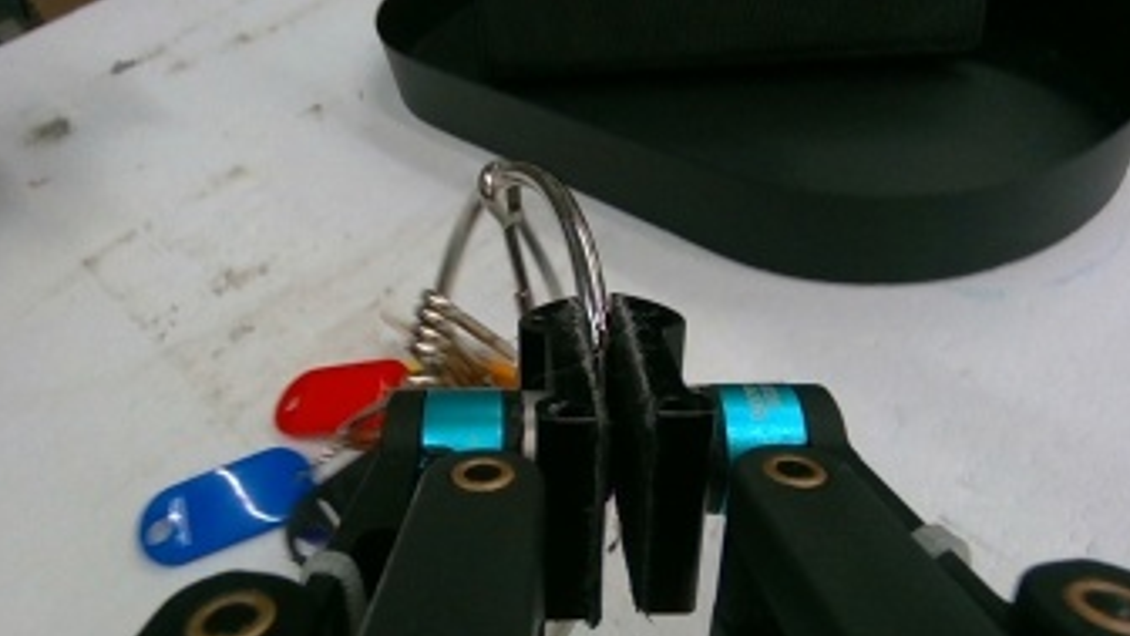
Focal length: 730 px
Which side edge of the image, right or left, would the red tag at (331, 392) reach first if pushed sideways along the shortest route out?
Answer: left
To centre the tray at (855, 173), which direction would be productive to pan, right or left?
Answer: right
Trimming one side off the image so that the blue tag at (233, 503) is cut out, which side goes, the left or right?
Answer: left
